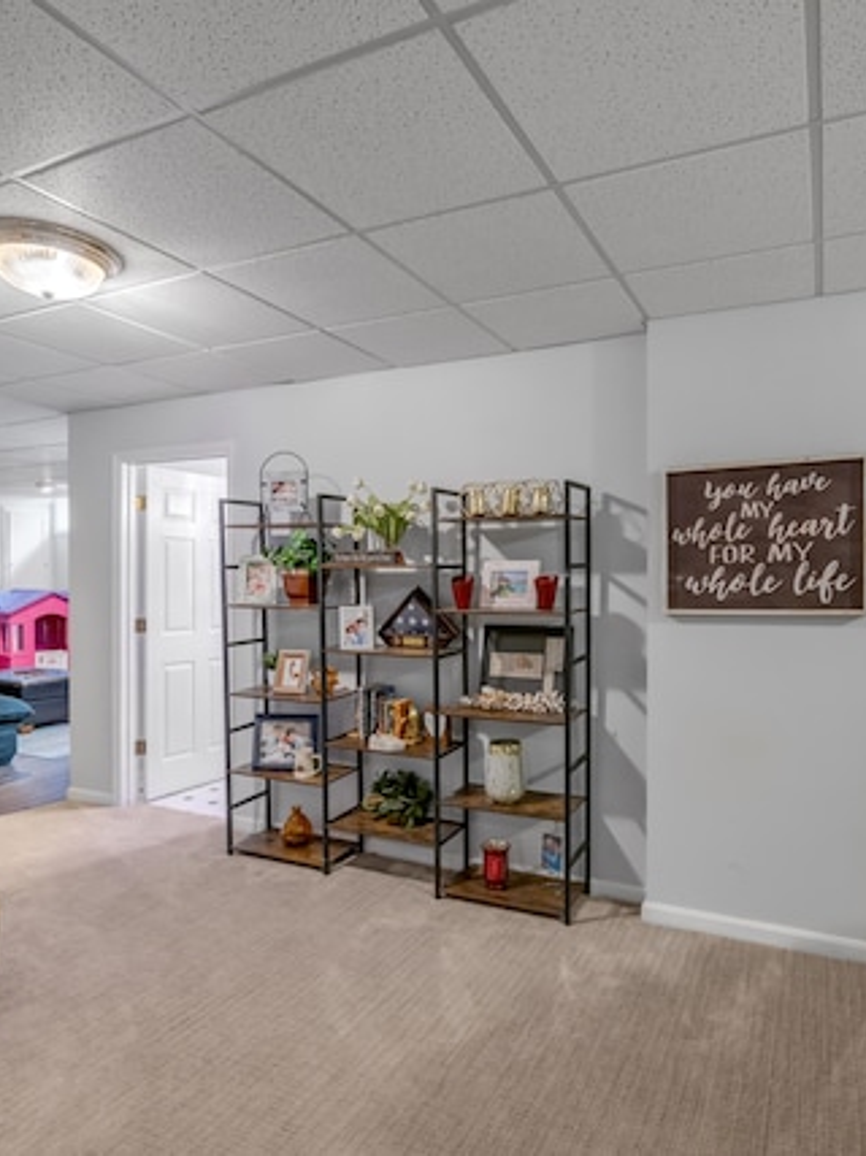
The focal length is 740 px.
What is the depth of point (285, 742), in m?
3.816
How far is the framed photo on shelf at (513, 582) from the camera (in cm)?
322.0
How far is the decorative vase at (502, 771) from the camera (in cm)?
321.5
